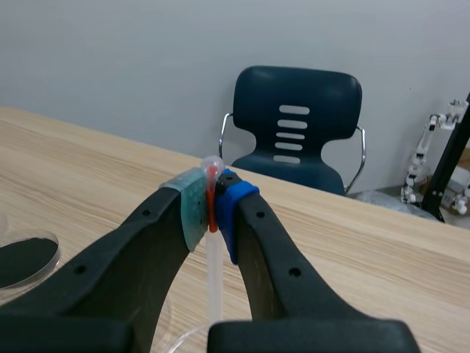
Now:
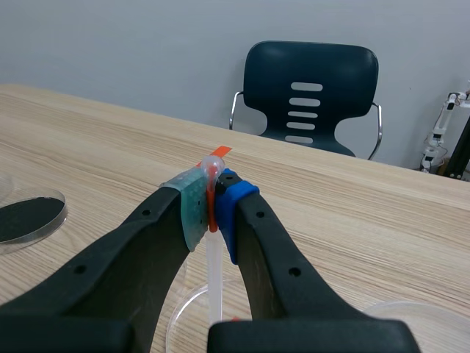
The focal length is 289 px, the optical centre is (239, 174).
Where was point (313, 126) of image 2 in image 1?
[300, 147]
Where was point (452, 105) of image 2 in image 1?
[433, 126]
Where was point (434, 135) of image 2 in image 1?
[417, 154]
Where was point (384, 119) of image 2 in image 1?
[369, 139]
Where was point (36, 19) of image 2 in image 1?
[30, 40]
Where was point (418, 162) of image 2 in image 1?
[402, 180]
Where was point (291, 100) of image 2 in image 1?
[279, 122]
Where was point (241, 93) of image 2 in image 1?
[230, 115]
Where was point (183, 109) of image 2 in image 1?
[174, 128]
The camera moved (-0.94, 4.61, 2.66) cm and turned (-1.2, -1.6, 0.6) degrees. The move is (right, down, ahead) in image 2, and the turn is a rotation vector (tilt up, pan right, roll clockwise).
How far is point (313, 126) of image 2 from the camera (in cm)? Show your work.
Match in image 1: (300, 147)
Lens distortion: small
Corrected for the turn = (300, 147) rotated by (1.2, 1.6, -0.6) degrees = (308, 140)
Disparity in y = 140 − 126 = 14 px
Pixels from centre = 140 − 174 = -34 px
Depth = (focal length × move down − pixels from centre × move ahead) ÷ disparity = (289 × 4.61 − (-34) × 2.66) ÷ 14 = (1332.29 − (-90.44)) ÷ 14 = 1422.73 ÷ 14 = 101.6 cm
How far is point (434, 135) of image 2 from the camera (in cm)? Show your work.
Match in image 1: (417, 154)
Lens distortion: small
Corrected for the turn = (417, 154) rotated by (1.2, 1.6, -0.6) degrees = (428, 146)
Disparity in y = 146 − 135 = 11 px
Pixels from centre = 146 − 174 = -28 px
Depth = (focal length × move down − pixels from centre × move ahead) ÷ disparity = (289 × 4.61 − (-28) × 2.66) ÷ 11 = (1332.29 − (-74.48)) ÷ 11 = 1406.77 ÷ 11 = 127.9 cm
